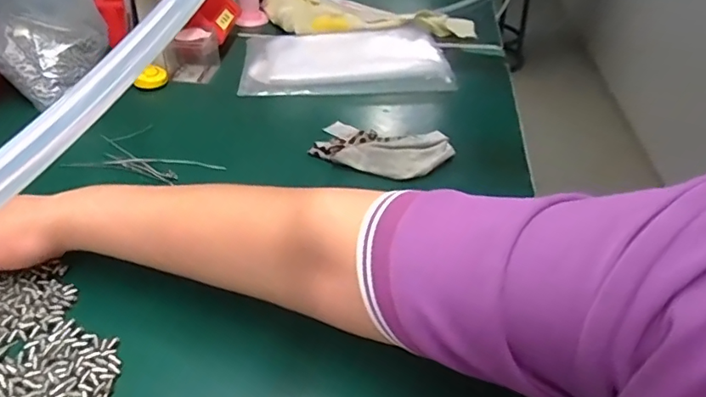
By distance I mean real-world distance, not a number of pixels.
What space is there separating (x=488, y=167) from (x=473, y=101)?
0.373 feet

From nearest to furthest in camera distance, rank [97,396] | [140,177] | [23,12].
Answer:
[97,396] < [140,177] < [23,12]

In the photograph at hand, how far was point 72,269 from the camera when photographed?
1.273ft

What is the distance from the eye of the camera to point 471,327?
24.8 cm

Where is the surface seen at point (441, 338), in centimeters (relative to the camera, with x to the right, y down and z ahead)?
(4.1, 6.6, 26.2)

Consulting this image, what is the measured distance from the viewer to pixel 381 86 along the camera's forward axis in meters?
0.642

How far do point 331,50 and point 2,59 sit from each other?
406 millimetres

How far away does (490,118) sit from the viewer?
0.643 metres

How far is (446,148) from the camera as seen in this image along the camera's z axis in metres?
0.531

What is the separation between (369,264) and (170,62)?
0.505m

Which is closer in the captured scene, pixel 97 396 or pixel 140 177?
pixel 97 396

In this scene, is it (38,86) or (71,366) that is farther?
(38,86)

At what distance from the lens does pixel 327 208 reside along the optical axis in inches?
12.00

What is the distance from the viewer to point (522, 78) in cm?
252.2

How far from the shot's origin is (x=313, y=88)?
2.093ft

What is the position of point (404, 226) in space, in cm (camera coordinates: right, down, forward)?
(2.5, 1.4, 27.3)

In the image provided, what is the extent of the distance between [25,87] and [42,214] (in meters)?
0.324

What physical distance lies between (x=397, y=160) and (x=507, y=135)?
179mm

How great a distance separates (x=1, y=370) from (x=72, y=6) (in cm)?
42.0

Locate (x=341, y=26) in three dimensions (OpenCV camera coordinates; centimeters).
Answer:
(-1.8, -24.3, 73.9)

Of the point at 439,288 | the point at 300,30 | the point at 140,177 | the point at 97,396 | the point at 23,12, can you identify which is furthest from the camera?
the point at 300,30

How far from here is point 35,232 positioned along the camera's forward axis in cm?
35.1

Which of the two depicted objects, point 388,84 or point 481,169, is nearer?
point 481,169
